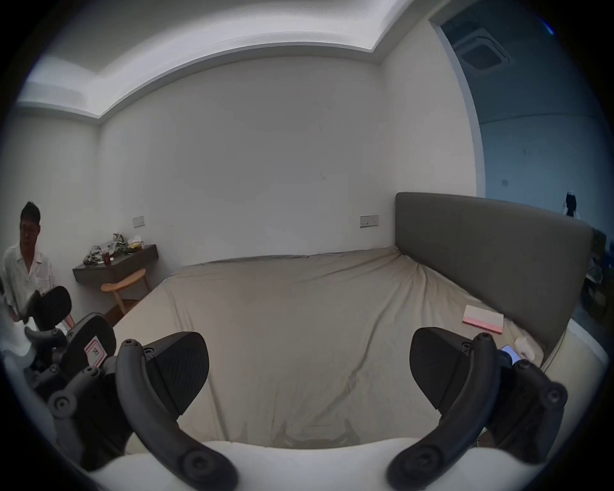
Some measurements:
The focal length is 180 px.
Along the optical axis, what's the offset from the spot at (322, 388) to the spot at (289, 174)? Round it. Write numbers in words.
Ninety-four centimetres
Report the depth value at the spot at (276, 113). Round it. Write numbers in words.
One hundred twenty centimetres
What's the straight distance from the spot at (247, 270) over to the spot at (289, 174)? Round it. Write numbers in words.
Eighty centimetres
